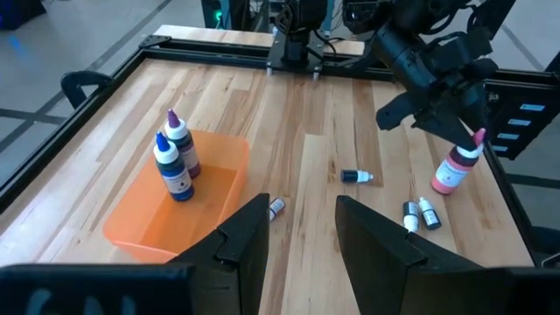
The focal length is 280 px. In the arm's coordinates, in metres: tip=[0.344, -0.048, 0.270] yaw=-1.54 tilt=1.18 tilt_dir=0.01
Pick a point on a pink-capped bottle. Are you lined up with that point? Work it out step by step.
Pink-capped bottle: at (452, 171)
Where the gripper would land, going straight down: below the image
Offset right in the image: about 0.241 m
Offset up in the image: about 0.219 m
Image right, in the arm's axes = (cos(yaw), sin(yaw)) = (cos(-1.54), sin(-1.54)) = (0.031, -1.000)
Image up, in the arm's axes = (-sin(yaw), cos(yaw)) = (1.000, 0.031)
Move = offset right * image right + offset up * image up = 0.241 * (0.031, -1.000) + 0.219 * (1.000, 0.031) = (0.226, -0.234) m
Target = tip + move = (0.344, -0.048) + (0.226, -0.234) = (0.570, -0.282) m
Distance to move = sqrt(0.226^2 + (-0.234)^2) = 0.325 m
Lined up (within 0.02 m)? 0.325 >= 0.02, so no
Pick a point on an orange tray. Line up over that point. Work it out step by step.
Orange tray: at (210, 188)
Where the gripper would land, going straight down: below the image
Offset right in the image: about -0.111 m
Offset up in the image: about 0.227 m
Image right, in the arm's axes = (cos(yaw), sin(yaw)) = (cos(-1.54), sin(-1.54)) = (0.031, -1.000)
Image up, in the arm's axes = (-sin(yaw), cos(yaw)) = (1.000, 0.031)
Move = offset right * image right + offset up * image up = -0.111 * (0.031, -1.000) + 0.227 * (1.000, 0.031) = (0.224, 0.118) m
Target = tip + move = (0.344, -0.048) + (0.224, 0.118) = (0.568, 0.070) m
Distance to move = sqrt(0.224^2 + 0.118^2) = 0.253 m
Lined up already (within 0.02 m)? 0.253 >= 0.02, so no
